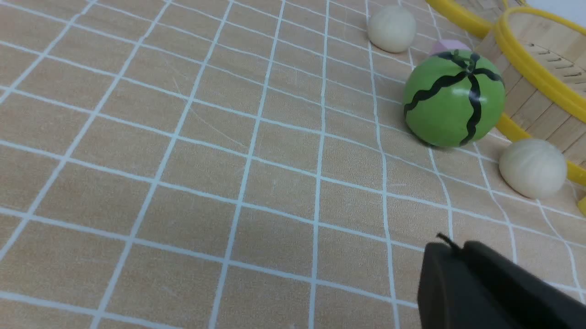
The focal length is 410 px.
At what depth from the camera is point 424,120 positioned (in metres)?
0.316

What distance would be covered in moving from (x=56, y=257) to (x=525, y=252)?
0.953ft

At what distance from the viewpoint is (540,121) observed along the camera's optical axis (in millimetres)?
370

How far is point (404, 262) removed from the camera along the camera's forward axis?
0.829 feet

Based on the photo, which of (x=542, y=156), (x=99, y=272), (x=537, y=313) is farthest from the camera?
(x=542, y=156)

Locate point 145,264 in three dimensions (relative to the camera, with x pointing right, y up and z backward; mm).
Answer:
(-72, -46, -201)

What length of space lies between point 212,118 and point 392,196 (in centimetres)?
13.4

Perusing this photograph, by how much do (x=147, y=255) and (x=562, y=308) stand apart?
175mm

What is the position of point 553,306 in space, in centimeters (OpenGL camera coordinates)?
(5.3, -2.8, -8.6)

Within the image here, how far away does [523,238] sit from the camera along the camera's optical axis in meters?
0.301

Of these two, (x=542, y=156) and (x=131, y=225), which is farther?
(x=542, y=156)

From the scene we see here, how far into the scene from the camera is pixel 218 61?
1.066 feet

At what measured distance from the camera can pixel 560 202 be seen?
35.0cm

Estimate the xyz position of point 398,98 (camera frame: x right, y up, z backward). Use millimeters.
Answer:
(94, 64, -376)

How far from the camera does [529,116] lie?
37.5 centimetres

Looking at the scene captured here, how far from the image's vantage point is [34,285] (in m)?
0.179

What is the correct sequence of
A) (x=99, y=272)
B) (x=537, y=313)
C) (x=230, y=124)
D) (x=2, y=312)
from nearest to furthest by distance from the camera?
(x=537, y=313) < (x=2, y=312) < (x=99, y=272) < (x=230, y=124)

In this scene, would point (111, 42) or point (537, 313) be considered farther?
point (111, 42)

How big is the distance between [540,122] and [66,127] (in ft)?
1.225

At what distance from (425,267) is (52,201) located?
0.182m

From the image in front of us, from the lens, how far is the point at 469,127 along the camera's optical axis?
30.3 cm

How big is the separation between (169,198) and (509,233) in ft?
0.777

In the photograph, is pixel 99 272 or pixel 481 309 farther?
pixel 99 272
